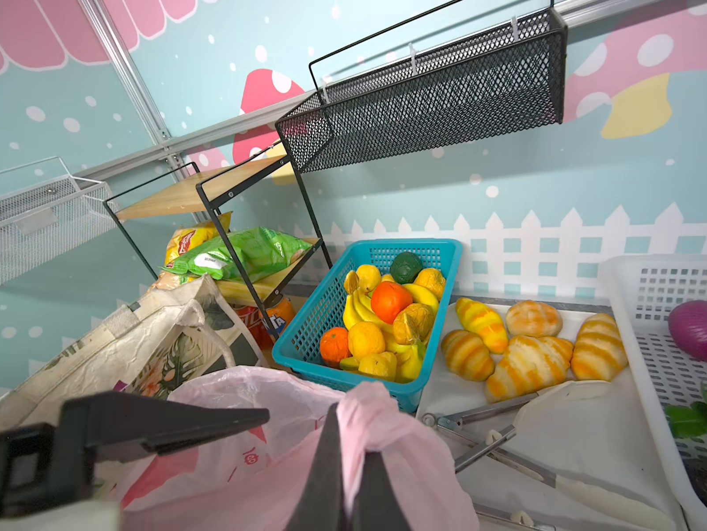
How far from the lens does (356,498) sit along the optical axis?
6.3 cm

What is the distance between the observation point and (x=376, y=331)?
0.500 m

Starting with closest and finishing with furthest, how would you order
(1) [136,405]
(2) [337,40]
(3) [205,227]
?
(1) [136,405] → (2) [337,40] → (3) [205,227]

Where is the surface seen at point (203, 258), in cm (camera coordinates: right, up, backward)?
(-23.4, 1.1, -45.8)

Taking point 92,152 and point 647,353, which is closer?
point 647,353

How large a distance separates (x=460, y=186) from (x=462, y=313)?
22.4 centimetres

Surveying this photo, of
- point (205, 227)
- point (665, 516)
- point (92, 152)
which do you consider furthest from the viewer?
point (92, 152)

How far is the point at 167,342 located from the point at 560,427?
1.678 feet

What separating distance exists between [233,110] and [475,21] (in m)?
0.529

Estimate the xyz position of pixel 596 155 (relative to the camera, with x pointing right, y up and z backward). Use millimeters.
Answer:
(371, 158, -454)

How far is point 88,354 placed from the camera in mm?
440

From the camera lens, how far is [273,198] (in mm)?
776

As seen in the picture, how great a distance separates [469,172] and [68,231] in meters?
0.742

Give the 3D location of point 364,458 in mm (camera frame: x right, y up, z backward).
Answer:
(3, -42, -71)

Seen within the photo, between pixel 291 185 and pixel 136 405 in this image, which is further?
pixel 291 185

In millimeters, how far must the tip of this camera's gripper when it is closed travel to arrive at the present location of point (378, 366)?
364

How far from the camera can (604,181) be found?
0.466 metres

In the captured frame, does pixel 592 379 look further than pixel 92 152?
No

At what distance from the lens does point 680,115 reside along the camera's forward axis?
39.3cm

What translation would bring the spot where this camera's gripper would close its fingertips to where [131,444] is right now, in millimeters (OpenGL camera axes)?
(-94, -26, -34)

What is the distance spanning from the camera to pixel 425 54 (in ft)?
1.434

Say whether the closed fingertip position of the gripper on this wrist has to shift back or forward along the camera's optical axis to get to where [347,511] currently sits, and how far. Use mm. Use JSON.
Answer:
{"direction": "back", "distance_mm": 33}

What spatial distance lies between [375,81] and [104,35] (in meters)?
0.689

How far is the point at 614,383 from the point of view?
1.347 feet

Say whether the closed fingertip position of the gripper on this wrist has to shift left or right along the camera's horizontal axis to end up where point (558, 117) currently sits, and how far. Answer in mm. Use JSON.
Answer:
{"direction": "right", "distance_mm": 216}

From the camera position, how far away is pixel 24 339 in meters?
0.593

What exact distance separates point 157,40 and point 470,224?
2.647 ft
